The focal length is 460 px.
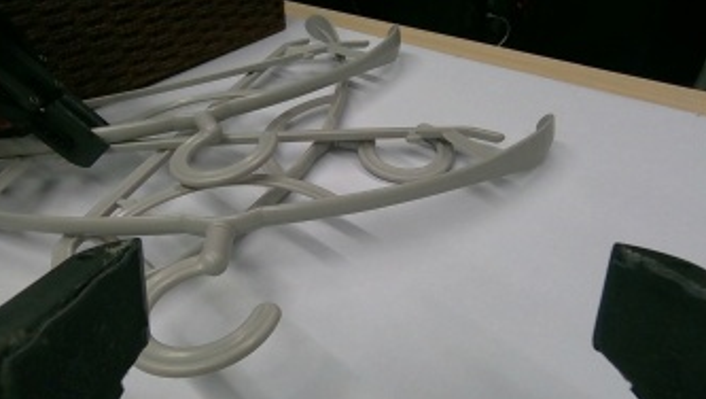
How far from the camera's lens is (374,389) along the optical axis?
0.189 meters

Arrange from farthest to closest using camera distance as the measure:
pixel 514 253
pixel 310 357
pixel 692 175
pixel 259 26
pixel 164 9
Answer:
1. pixel 259 26
2. pixel 164 9
3. pixel 692 175
4. pixel 514 253
5. pixel 310 357

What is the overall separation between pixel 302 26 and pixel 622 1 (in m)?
1.081

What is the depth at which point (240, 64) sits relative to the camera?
46.0 centimetres

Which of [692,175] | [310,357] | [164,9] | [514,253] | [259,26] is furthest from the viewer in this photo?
[259,26]

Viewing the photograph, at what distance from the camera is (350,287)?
23.2cm

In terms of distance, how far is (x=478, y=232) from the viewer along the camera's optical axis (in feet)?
0.857

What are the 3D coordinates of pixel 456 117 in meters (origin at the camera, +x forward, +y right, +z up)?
(0.361, 0.079, 0.062)

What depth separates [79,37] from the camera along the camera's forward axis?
364 mm

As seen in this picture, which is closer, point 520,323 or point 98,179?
point 520,323

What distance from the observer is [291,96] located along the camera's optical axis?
34.8 cm

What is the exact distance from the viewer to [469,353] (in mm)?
201

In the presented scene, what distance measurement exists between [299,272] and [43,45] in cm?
28.6

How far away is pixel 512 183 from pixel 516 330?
112 millimetres

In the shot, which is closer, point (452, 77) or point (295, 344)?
point (295, 344)

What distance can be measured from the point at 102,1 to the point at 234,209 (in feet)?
0.756

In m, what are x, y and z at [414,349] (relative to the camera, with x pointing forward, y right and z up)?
(0.204, 0.027, -0.067)

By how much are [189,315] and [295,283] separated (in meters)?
0.055

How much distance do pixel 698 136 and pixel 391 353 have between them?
0.275 m

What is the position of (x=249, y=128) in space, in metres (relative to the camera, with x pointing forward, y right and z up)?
(0.358, -0.082, 0.055)

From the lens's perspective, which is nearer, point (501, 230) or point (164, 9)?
point (501, 230)

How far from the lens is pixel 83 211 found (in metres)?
0.288

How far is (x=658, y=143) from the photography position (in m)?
0.325
